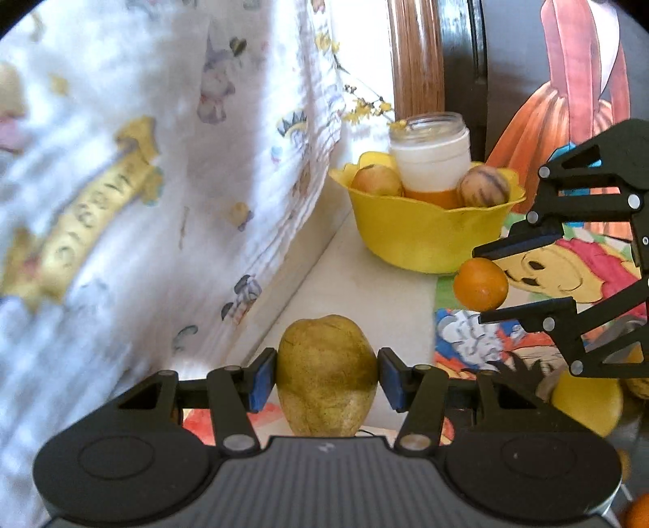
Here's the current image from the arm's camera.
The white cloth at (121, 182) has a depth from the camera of 7.4 cm.
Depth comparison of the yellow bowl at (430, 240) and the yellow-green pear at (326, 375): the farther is the yellow bowl.
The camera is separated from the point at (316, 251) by 34.5 cm.
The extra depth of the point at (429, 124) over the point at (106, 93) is 20.0 cm.
